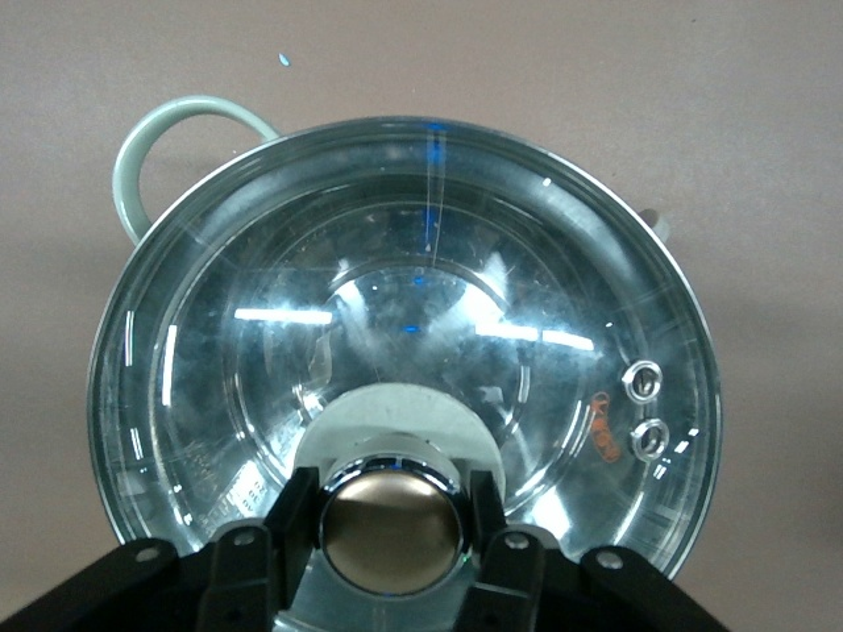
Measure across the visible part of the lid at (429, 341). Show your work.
Real size ≈ 21.0 cm
Edges: (101, 327), (712, 354)
Size in the image = sqrt((712 - 101)^2 + (354 - 327)^2) = 612 px
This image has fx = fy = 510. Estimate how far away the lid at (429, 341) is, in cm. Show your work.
Distance = focal length * real size / size in the image = 510 * 21.0 / 612 = 17.5 cm
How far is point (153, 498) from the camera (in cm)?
18.9
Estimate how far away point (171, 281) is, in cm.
17.8
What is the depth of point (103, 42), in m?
0.294
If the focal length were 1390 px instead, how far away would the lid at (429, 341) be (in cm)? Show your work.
Distance = focal length * real size / size in the image = 1390 * 21.0 / 612 = 47.7 cm
